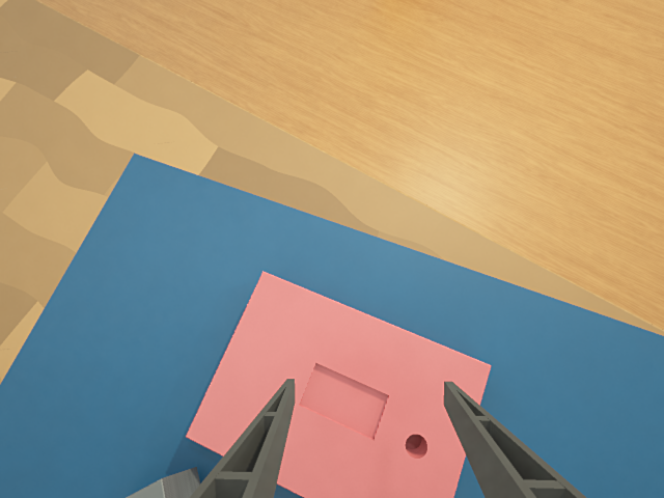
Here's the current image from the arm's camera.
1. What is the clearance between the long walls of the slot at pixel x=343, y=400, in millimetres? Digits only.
27
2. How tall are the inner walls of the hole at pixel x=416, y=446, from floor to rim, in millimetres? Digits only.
16
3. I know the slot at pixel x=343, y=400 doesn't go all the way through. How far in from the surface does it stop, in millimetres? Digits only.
3
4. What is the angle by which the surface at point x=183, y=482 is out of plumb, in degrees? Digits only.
0
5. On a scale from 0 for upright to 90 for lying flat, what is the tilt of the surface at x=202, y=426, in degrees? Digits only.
90
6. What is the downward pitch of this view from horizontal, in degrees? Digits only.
75
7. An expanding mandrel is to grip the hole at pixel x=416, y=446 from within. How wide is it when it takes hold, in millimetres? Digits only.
13
